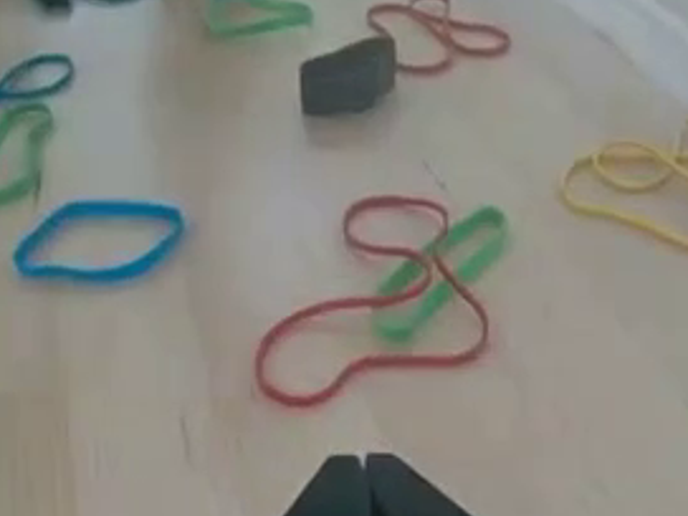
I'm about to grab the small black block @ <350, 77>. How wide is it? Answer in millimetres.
32

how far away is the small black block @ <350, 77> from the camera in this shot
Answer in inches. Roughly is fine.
15

